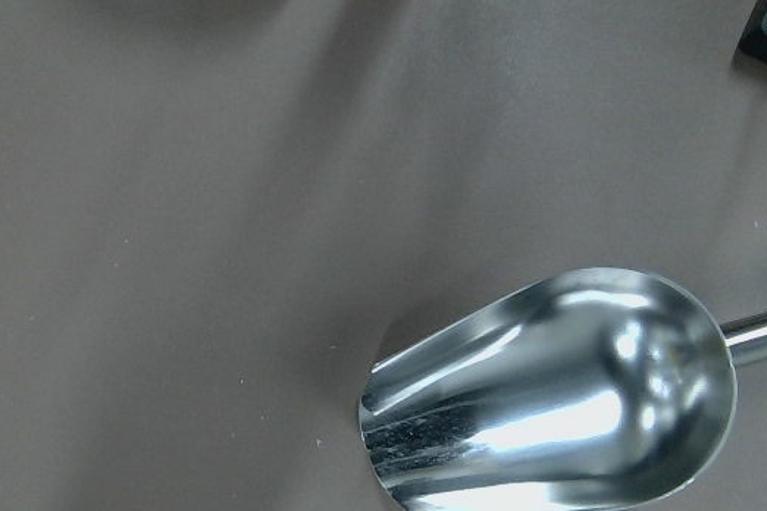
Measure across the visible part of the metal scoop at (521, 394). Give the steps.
Actual size ≈ 14.8 cm
Edge pixels: (360, 407), (735, 379)
Size in pixels = √((735 - 360)² + (407 - 379)²) = 376 px
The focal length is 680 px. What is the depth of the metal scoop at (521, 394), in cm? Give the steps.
Distance from the camera = focal length × actual size / size in pixels = 680 × 14.8 / 376 = 26.8 cm
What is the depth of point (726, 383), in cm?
26.3
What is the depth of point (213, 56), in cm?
30.9
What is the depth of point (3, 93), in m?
0.308
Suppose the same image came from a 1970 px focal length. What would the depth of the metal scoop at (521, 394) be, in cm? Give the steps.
Distance from the camera = focal length × actual size / size in pixels = 1970 × 14.8 / 376 = 77.5 cm
